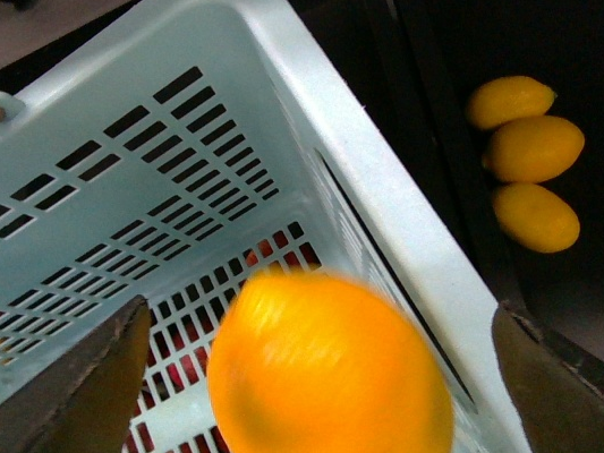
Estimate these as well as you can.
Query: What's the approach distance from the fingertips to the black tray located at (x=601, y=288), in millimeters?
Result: 240 mm
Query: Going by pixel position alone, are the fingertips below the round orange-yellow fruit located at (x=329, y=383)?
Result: no
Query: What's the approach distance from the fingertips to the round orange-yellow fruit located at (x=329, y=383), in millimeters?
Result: 11 mm
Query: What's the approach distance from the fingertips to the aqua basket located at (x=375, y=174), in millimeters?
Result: 49 mm
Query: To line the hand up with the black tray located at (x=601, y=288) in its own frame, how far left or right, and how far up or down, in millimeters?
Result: 277 mm right and 189 mm down
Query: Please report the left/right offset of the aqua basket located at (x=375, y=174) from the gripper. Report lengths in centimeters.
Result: 2.0 cm right
